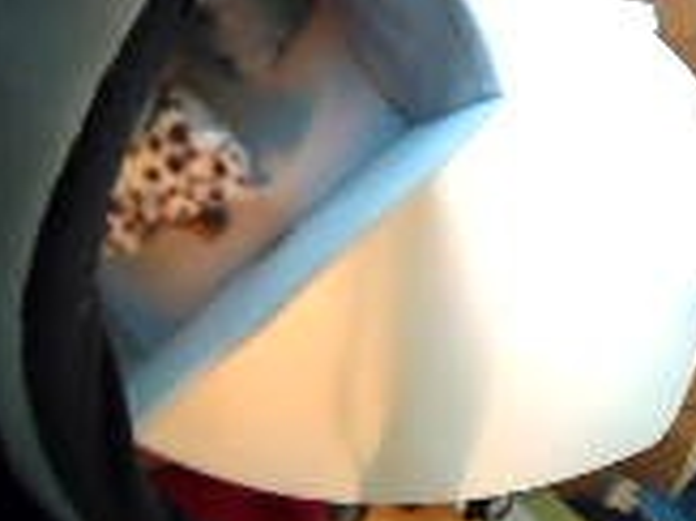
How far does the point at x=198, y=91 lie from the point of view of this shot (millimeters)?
About 227 mm.
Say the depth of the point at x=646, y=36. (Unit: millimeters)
About 247 mm.
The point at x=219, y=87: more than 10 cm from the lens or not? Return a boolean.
True
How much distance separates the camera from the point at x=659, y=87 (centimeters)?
About 27.0 cm.
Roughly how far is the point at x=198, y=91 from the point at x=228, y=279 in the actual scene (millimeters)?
About 143 mm.
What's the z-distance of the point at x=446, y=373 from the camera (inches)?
About 12.8 in.
